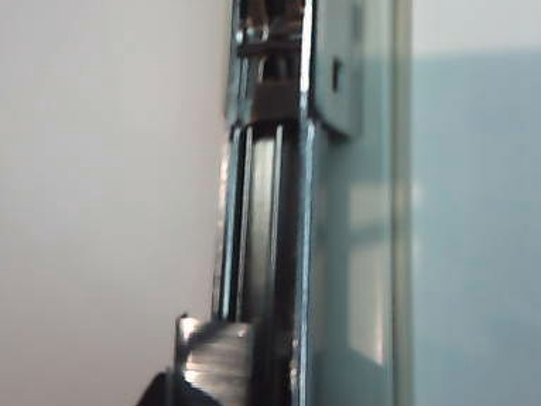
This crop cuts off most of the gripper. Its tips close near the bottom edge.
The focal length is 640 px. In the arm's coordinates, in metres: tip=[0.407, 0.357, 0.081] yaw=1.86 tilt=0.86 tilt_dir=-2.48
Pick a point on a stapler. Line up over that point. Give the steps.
Stapler: pixel (352, 229)
Going straight down, the gripper lands at: (207, 392)
Offset right in the image ≈ 0.012 m
Offset up in the image ≈ 0.027 m
Image right, in the arm's axes = (cos(yaw), sin(yaw)) = (cos(1.86), sin(1.86)) = (-0.285, 0.958)
Image up, in the arm's axes = (-sin(yaw), cos(yaw)) = (-0.958, -0.285)
Move = offset right × image right + offset up × image up = 0.012 × (-0.285, 0.958) + 0.027 × (-0.958, -0.285) = (-0.029, 0.004) m
Goal = tip + move = (0.407, 0.357) + (-0.029, 0.004) = (0.378, 0.361) m
Distance to move = √((-0.029)² + 0.004²) = 0.029 m
Lined up to begin with (within 0.02 m)? 0.029 ≥ 0.02, so no
